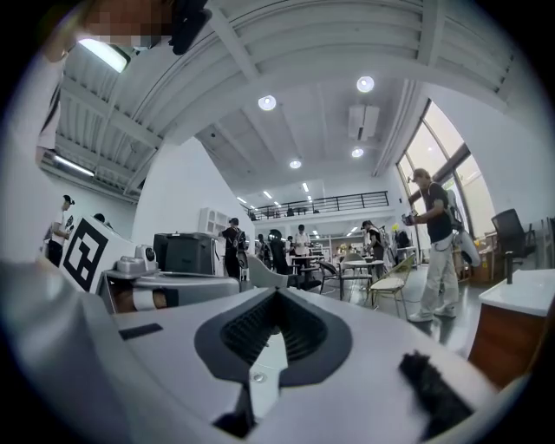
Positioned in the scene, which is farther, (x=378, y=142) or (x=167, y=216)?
(x=378, y=142)

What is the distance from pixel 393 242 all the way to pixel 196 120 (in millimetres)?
6901

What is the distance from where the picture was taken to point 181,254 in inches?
50.96

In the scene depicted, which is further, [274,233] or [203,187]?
[203,187]

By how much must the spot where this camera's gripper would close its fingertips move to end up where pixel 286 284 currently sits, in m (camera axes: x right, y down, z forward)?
(0.057, 0.430, 0.882)

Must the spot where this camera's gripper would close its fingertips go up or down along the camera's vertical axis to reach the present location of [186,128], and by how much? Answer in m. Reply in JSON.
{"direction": "up", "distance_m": 1.320}

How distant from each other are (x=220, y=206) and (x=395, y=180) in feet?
22.901

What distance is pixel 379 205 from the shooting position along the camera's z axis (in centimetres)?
532.6

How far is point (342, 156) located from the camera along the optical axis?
19.905ft

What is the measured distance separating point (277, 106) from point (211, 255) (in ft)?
17.578

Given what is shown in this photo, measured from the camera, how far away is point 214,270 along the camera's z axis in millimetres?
1594

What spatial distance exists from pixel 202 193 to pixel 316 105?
4.959 meters

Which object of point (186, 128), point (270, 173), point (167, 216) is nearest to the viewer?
point (186, 128)

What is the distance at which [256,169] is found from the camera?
754.1 centimetres

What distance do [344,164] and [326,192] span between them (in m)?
1.813

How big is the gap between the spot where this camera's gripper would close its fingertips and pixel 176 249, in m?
1.747

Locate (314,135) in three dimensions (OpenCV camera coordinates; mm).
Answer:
(1546, -4014, 5176)

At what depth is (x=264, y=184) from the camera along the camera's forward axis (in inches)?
290.37

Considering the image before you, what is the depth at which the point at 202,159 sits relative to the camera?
2.886m

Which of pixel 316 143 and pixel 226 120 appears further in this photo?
pixel 316 143

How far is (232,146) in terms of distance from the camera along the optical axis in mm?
5658

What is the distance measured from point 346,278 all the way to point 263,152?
6.805 metres

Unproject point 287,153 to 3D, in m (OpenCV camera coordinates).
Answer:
(0.379, -3.729, 6.450)

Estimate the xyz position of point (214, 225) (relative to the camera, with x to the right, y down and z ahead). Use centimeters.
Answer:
(-159.2, 5.1, 295.9)

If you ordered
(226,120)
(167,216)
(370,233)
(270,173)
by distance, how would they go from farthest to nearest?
1. (270,173)
2. (226,120)
3. (370,233)
4. (167,216)

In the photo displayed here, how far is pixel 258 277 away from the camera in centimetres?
105.2

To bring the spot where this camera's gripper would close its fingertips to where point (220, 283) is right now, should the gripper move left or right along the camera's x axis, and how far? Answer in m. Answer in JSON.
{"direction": "left", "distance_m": 0.051}
